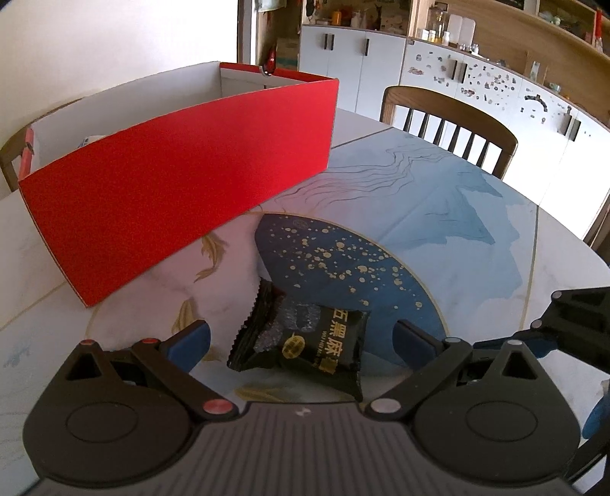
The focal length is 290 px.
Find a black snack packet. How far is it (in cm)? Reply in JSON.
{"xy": [318, 342], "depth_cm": 13.5}
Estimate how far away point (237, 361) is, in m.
0.134
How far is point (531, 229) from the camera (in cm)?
28.3
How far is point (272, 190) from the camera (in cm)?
26.6
